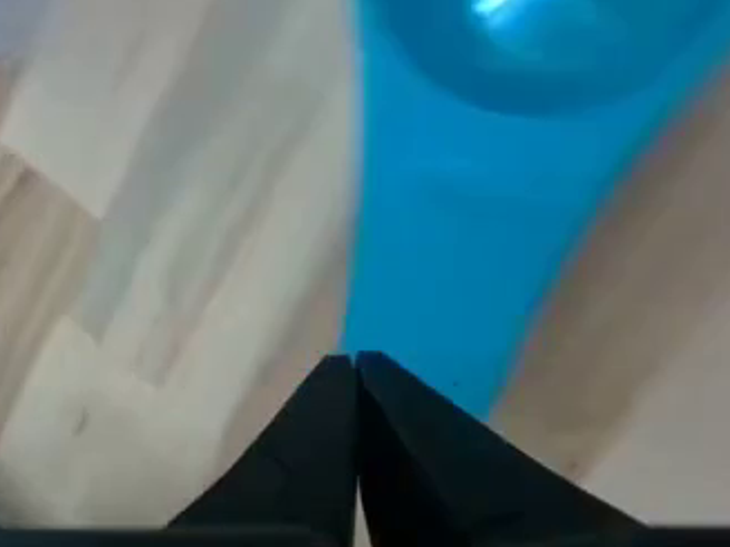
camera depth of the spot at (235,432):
185 millimetres.
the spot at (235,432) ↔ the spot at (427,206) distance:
91 millimetres.
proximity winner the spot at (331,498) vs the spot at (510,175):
The spot at (331,498).
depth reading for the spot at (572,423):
160 millimetres.
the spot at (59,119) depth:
192 millimetres.
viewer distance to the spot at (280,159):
173 millimetres.
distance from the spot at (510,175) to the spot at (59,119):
131 millimetres.
